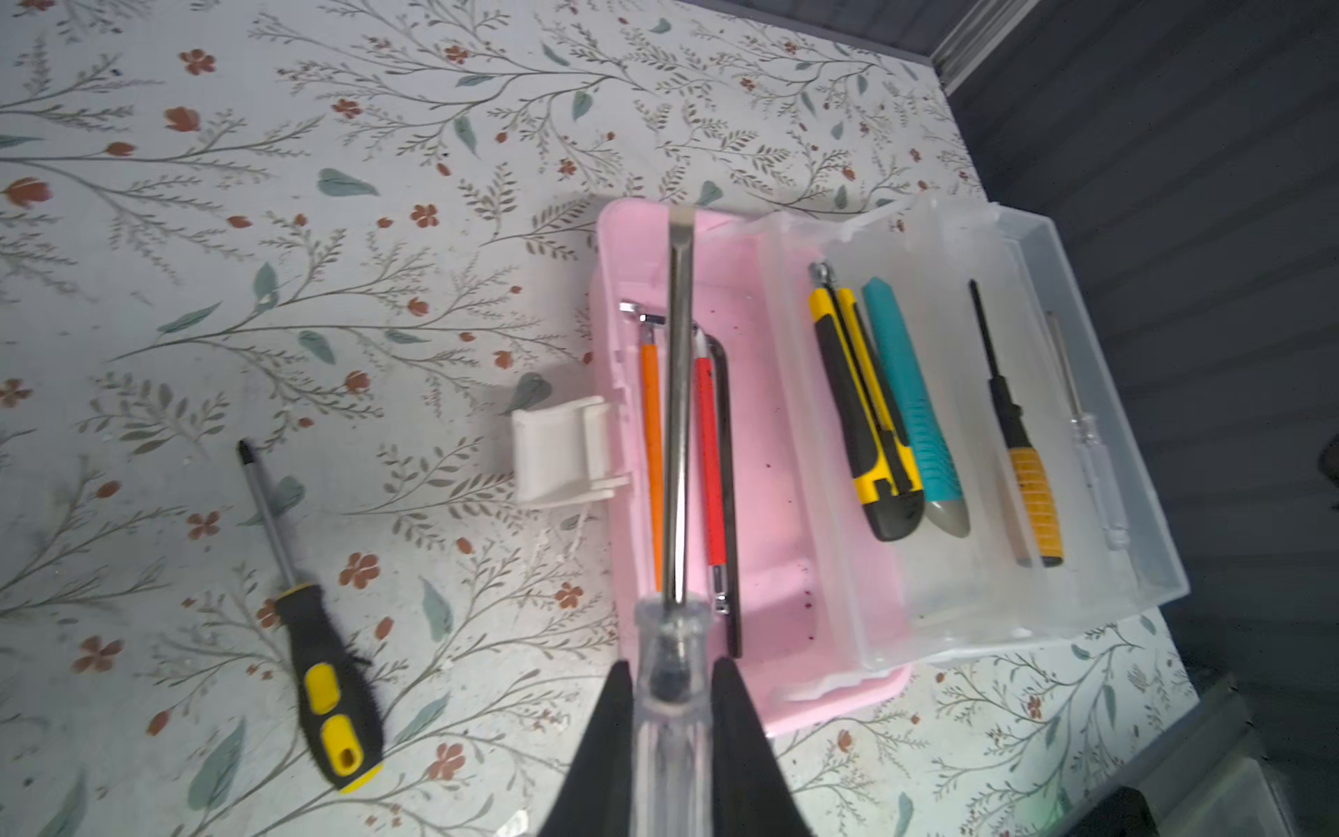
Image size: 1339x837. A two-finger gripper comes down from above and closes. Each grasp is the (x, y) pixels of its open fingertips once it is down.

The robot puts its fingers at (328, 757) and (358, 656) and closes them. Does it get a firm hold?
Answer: No

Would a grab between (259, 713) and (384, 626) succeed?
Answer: Yes

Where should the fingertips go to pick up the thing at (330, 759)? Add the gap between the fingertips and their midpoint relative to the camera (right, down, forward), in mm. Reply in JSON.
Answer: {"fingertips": [[275, 718], [385, 648]], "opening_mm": 45, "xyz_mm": [-154, 112, 213]}

